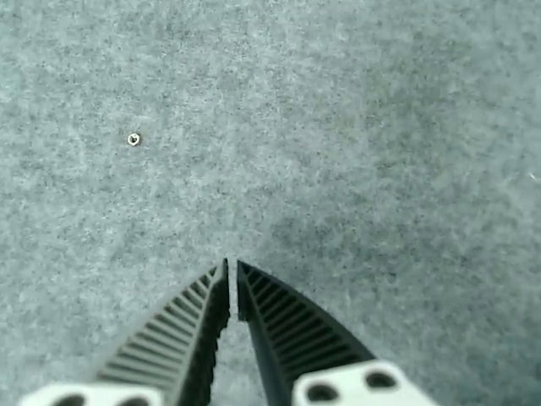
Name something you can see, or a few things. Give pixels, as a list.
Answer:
- small metal ring [133, 140]

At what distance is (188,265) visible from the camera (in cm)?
16.7

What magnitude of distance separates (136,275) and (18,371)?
6.4cm

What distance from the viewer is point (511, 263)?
0.539 ft

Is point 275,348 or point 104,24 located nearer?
point 275,348

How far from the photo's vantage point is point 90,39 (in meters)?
0.18

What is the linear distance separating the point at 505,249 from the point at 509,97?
6.9cm

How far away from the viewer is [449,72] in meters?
0.18

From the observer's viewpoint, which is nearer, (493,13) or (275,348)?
(275,348)

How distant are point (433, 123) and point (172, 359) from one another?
149 mm

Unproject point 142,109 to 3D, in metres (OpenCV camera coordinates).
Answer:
(-0.058, -0.044, 0.177)

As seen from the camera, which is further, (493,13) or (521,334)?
(493,13)

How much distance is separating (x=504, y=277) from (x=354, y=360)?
116mm

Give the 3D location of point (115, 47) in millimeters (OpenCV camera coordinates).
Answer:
(-72, -74, 181)

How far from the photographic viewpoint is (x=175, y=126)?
0.576 ft

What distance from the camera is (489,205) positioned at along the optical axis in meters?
0.17

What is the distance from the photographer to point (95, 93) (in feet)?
0.58

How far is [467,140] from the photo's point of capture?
172mm
